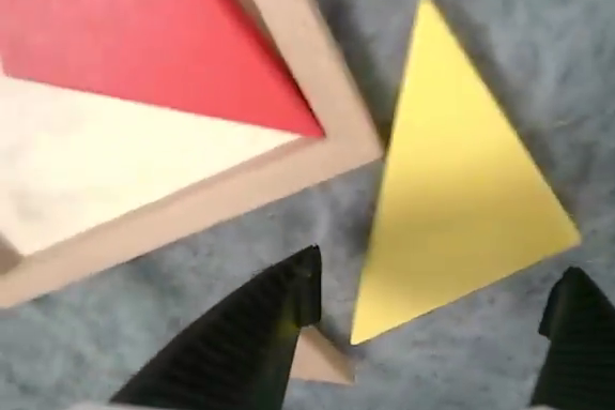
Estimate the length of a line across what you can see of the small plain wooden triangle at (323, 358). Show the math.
Actual size ≈ 1.3 cm
Opposite edges: (321, 382), (326, 338)
Apparent size = √((326 - 321)² + (382 - 338)²) = 44 px
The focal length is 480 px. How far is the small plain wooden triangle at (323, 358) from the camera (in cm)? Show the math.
Depth = focal length · actual size / apparent size = 480 · 1.3 / 44 = 14.2 cm
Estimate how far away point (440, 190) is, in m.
0.111
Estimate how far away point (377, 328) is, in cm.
13.4
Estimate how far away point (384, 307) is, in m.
0.130
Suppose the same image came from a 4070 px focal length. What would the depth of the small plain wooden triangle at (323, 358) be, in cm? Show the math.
Depth = focal length · actual size / apparent size = 4070 · 1.3 / 44 = 120.2 cm
